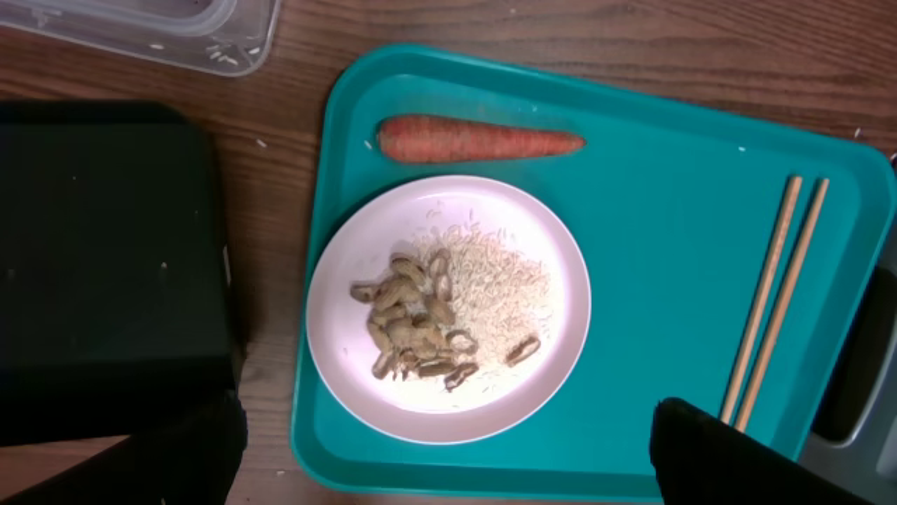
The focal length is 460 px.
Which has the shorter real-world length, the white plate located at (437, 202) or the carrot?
The carrot
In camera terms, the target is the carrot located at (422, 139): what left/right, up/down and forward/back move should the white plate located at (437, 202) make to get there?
Left: 0.8 cm, up: 3.3 cm and back: 2.9 cm
